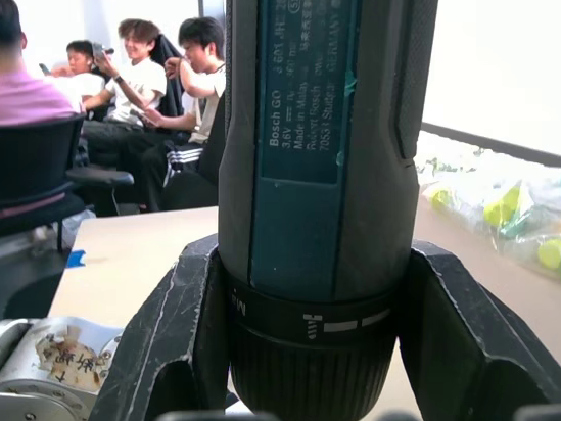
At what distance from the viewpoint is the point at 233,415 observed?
53 mm

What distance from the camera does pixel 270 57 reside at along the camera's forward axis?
60mm

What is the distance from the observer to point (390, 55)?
58 mm

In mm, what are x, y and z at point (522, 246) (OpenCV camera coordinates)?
(267, 40, 440)

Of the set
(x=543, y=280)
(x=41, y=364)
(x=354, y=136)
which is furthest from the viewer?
(x=543, y=280)

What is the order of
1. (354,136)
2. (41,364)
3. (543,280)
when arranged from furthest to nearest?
(543,280), (41,364), (354,136)

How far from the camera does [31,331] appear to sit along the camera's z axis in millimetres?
230

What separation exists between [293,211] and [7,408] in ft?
0.739

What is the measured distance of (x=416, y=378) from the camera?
0.253 ft

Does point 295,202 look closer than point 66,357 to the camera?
Yes

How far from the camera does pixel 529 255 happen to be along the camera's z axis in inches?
17.01

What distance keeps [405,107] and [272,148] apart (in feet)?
0.071

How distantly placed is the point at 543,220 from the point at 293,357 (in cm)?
49.5

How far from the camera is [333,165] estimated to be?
0.203 ft

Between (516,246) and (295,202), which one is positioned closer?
(295,202)

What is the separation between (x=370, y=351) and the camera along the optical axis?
0.077m

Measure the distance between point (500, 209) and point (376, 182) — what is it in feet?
1.657

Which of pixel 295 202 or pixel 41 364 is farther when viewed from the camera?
pixel 41 364

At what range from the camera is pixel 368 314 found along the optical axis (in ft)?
0.237

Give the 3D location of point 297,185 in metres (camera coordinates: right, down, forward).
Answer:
(0.003, -0.004, 0.064)

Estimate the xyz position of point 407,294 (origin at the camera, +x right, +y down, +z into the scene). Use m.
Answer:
(0.025, 0.017, 0.080)

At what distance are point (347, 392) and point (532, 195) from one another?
0.529 metres
